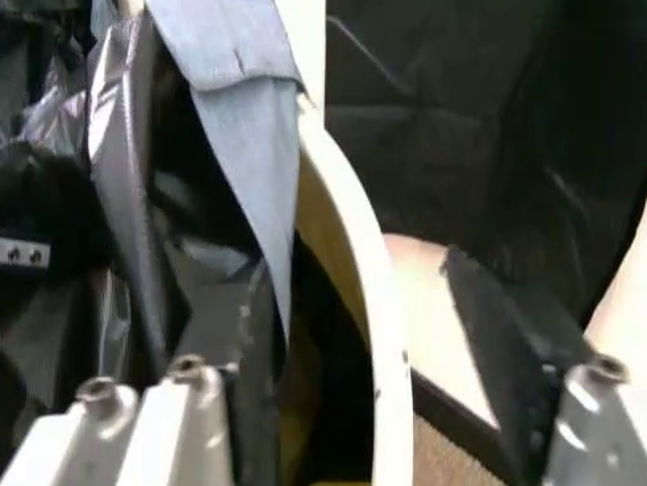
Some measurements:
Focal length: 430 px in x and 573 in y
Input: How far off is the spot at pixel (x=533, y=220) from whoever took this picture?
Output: 36.6 cm.
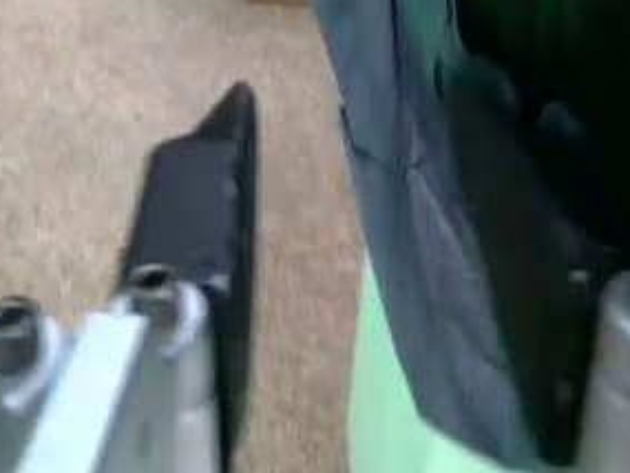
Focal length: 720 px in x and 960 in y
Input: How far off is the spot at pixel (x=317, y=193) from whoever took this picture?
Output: 51.6 cm.
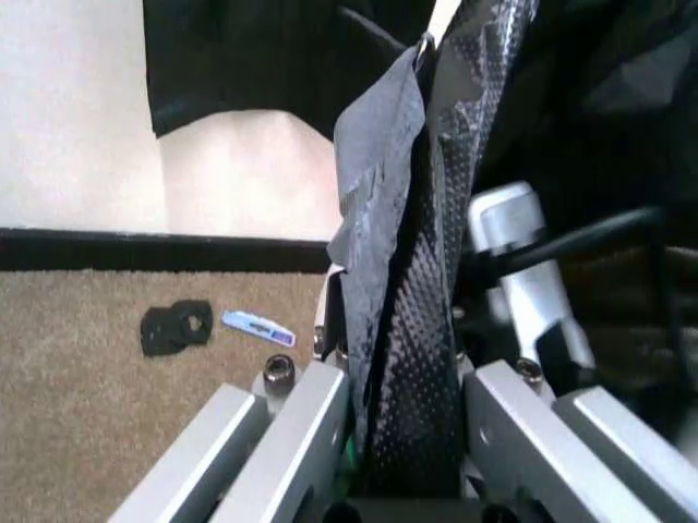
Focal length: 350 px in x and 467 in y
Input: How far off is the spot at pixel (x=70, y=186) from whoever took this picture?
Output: 41.2 cm.
